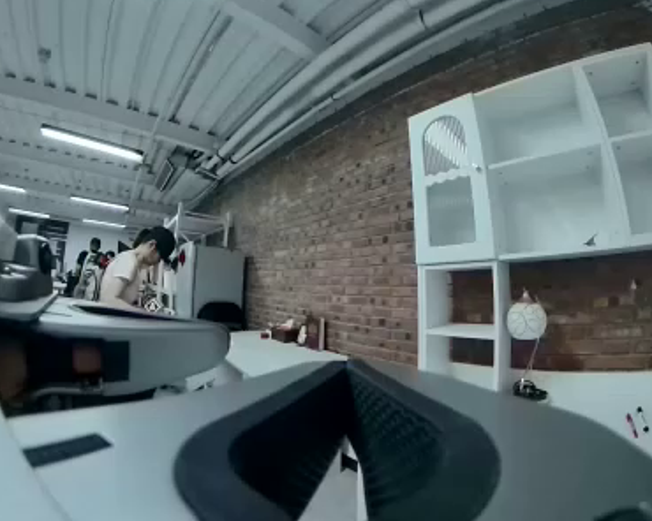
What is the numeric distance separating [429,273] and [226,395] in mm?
994

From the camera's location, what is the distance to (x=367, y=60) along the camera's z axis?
1.31m

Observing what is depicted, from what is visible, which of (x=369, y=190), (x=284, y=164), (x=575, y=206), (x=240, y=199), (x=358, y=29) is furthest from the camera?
(x=240, y=199)

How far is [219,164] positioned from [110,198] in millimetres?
2721

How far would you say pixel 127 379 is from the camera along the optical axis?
11.1 cm

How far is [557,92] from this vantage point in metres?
0.65

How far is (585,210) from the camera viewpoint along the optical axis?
69.5 cm

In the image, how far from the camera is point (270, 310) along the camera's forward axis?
232.2 centimetres

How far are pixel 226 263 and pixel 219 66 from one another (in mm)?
1768

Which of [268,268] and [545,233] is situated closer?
[545,233]

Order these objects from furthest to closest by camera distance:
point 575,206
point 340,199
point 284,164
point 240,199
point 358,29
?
point 240,199, point 284,164, point 340,199, point 358,29, point 575,206

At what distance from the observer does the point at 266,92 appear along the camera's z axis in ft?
7.00

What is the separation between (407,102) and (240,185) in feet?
7.47

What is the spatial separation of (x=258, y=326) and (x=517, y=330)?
2.18 m

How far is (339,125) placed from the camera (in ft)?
6.04

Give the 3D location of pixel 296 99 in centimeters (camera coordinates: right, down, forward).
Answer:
(-24.2, -121.4, 179.5)

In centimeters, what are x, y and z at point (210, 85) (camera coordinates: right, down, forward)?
(-109.0, -155.9, 203.1)

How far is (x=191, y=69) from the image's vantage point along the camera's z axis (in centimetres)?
178.5

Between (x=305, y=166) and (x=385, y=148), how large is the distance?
0.81 meters

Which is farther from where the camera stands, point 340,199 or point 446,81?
point 340,199

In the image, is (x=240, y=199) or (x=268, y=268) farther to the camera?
(x=240, y=199)

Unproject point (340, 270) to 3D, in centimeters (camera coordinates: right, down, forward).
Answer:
(9.6, 6.4, 171.9)

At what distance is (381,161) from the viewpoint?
4.982ft
